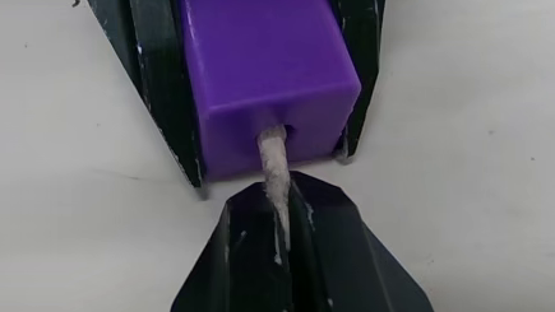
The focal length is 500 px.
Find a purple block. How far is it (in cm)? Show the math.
Pixel: (264, 46)
Edges: (191, 82), (347, 54)
Size in the image = √((347 - 191)² + (82 - 54)²) = 158 px
Real size ≈ 3.0 cm
Depth = focal length · real size / size in the image = 500 · 3.0 / 158 = 9.5 cm
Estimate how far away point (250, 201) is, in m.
0.082
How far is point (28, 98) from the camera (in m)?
0.112
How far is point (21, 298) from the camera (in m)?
0.093
